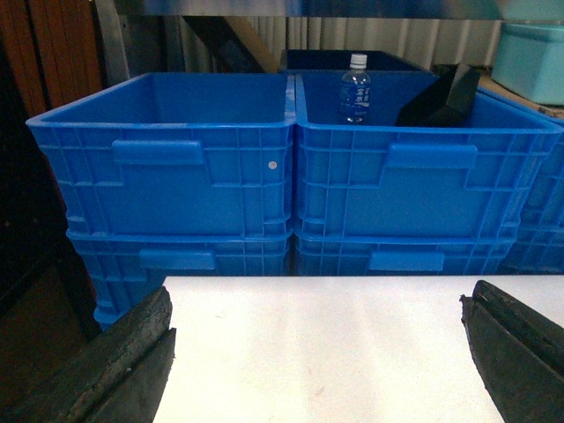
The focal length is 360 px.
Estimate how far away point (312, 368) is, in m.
0.370
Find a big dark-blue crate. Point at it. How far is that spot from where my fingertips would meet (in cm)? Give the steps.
Where the fingertips would meet: at (320, 300), depth ≈ 10.0 cm
Big dark-blue crate: at (322, 256), depth ≈ 50.2 cm
Forward = object depth - fingertip depth = 50.2 - 10.0 = 40.2 cm
Right of the fingertips ≈ 3.6 cm
Down from the fingertips ≈ 2.8 cm
Straight-line distance = sqrt(forward^2 + right^2 + down^2) = sqrt(40.2^2 + 3.6^2 + 2.8^2) = 40.5 cm
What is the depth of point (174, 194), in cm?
44.6
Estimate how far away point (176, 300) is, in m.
0.453
